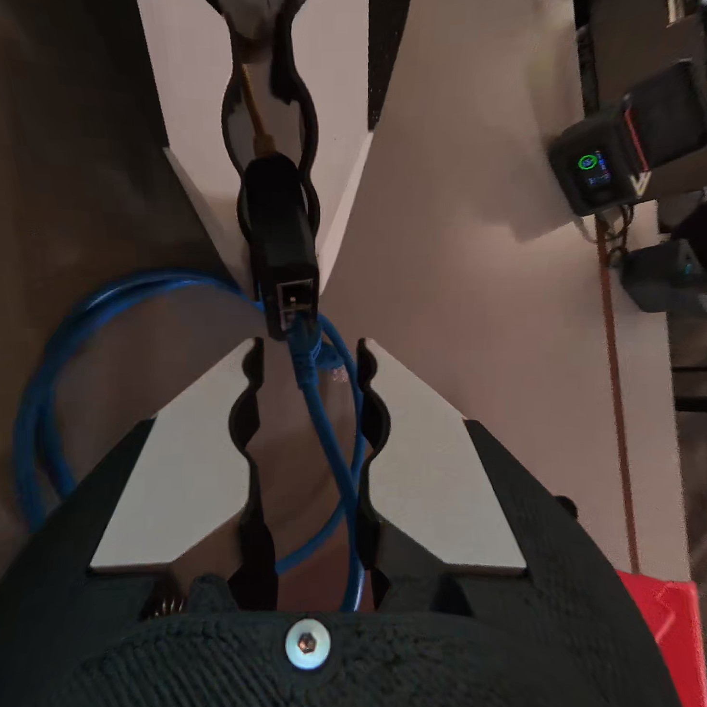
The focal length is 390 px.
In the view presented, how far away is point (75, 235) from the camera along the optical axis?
14.8 centimetres

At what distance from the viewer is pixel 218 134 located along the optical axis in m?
0.127

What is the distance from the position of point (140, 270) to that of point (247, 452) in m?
0.098

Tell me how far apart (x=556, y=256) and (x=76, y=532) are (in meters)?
0.418

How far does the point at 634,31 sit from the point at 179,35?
0.585 m

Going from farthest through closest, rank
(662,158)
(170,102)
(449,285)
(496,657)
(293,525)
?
(662,158)
(449,285)
(293,525)
(170,102)
(496,657)

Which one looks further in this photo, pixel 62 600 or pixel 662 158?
pixel 662 158

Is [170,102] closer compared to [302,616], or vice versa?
[302,616]

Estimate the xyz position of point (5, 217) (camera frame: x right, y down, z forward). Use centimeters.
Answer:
(-13.1, -5.0, 13.4)

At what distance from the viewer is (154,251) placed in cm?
16.6

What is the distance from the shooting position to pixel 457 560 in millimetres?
64

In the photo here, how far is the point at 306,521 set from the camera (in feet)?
0.666

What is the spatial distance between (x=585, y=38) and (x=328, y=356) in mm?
575

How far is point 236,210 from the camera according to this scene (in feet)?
0.454

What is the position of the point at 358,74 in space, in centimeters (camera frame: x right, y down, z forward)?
(0.0, -8.9, 13.1)

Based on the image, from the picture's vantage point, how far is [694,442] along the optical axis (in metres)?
2.751

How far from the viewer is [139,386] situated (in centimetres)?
15.7

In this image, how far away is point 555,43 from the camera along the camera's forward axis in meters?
0.407

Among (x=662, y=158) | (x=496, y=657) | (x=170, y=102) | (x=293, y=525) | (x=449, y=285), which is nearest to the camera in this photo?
(x=496, y=657)

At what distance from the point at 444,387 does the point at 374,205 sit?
0.131 meters

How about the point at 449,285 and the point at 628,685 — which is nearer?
the point at 628,685

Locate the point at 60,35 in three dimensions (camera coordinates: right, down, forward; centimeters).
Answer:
(-11.9, -12.7, 15.1)

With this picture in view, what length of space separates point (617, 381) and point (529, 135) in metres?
0.271
